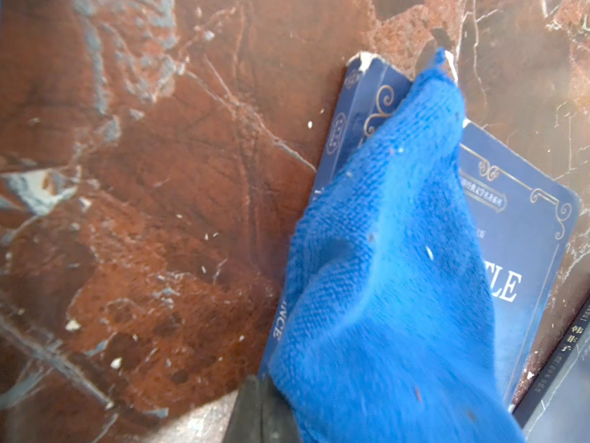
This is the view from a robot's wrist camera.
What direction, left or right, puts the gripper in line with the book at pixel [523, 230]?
right

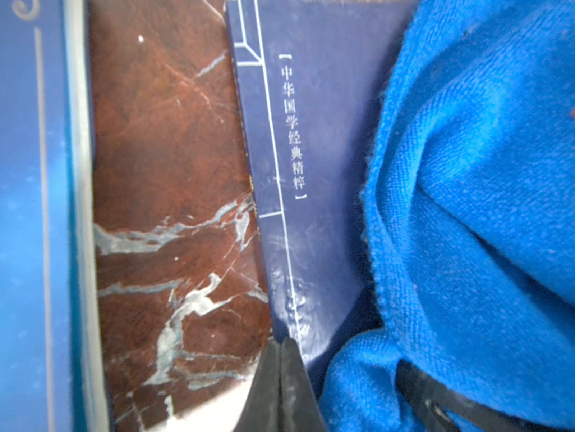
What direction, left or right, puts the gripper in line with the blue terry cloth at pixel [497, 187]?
right

